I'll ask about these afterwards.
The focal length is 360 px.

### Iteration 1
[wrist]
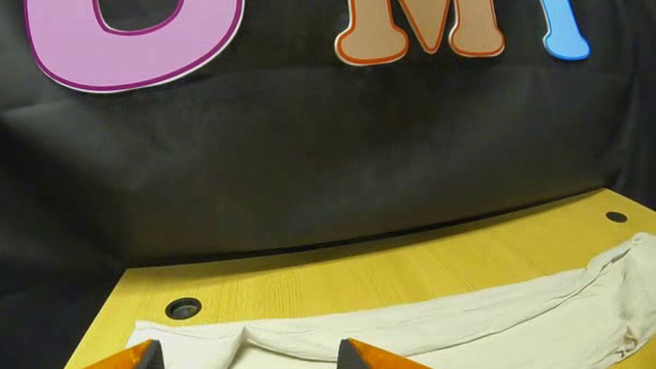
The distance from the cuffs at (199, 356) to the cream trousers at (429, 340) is 254 millimetres.
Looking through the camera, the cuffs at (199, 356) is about 331 millimetres away.

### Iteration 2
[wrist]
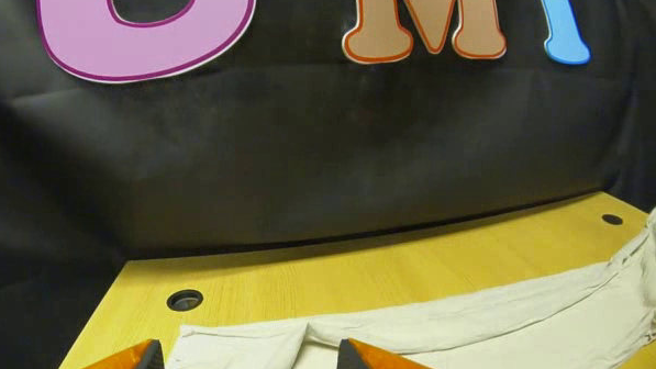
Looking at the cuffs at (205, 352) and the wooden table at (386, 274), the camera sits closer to the cuffs.
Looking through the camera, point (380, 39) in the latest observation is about 423 millimetres away.
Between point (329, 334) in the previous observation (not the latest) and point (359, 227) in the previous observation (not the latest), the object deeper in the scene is point (359, 227) in the previous observation (not the latest).
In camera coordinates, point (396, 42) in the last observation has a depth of 430 millimetres.
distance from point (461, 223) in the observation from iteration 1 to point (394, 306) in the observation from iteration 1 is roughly 294 millimetres
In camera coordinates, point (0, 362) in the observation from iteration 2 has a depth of 365 millimetres.
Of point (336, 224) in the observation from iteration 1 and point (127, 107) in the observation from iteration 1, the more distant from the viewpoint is point (336, 224) in the observation from iteration 1.
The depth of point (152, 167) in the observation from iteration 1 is 409 millimetres.
